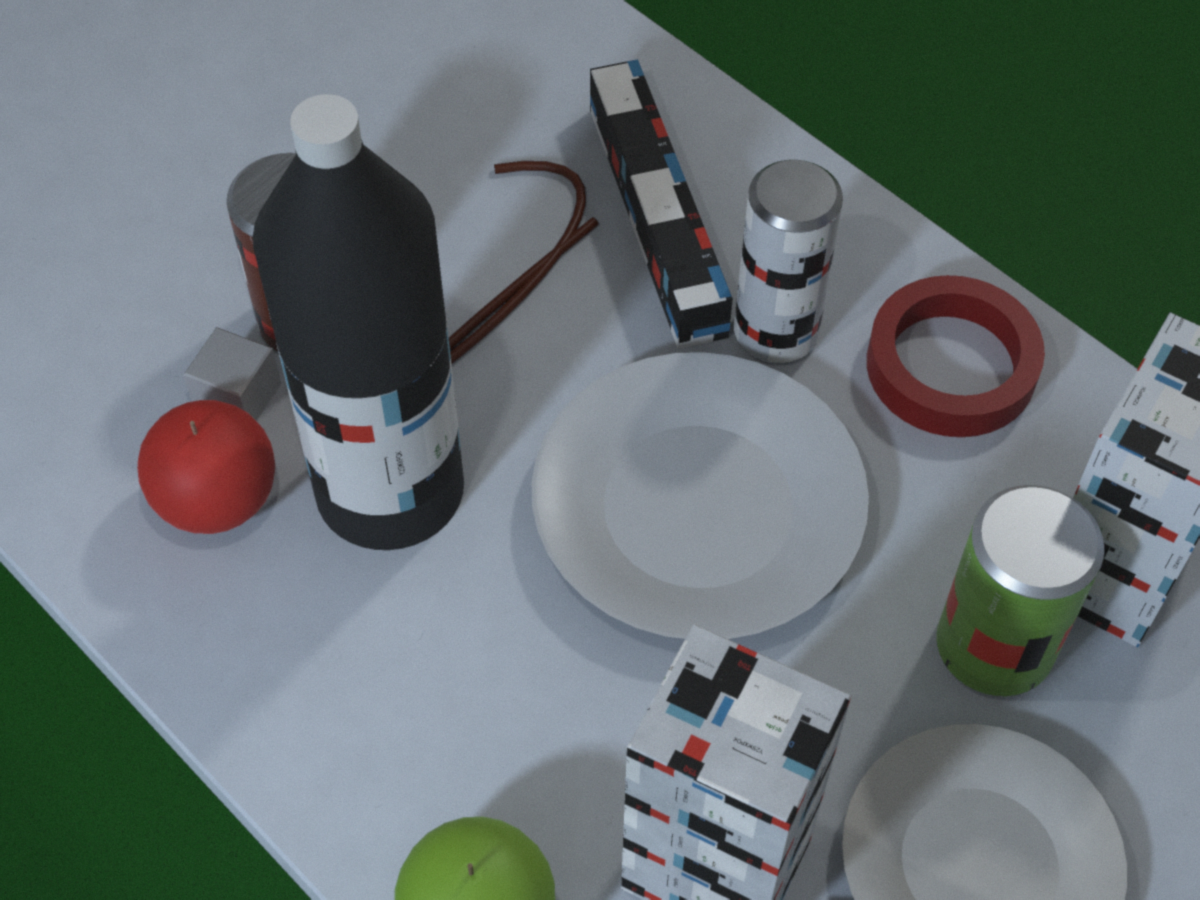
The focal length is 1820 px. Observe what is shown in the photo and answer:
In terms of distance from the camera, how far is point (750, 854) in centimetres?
81.5

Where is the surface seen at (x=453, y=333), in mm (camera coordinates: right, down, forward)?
(-90, -72, 1124)

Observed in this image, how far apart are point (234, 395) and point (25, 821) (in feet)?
3.25

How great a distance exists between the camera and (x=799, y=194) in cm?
101.8

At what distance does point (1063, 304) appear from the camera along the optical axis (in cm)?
224.3

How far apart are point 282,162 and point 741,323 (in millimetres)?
289

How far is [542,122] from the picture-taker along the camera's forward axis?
1227 millimetres

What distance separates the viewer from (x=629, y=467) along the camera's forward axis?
3.522 feet

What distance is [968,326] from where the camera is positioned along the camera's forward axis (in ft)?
3.73

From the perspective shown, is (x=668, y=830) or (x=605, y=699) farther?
(x=605, y=699)

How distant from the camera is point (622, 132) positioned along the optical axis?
116.6 cm

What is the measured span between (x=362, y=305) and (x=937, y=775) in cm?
39.3

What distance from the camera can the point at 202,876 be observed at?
1.84 m

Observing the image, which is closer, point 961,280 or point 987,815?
point 987,815

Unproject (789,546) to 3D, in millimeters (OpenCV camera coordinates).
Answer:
(109, 55, 1043)

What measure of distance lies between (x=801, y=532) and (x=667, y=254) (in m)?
0.19

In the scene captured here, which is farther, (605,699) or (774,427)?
(774,427)
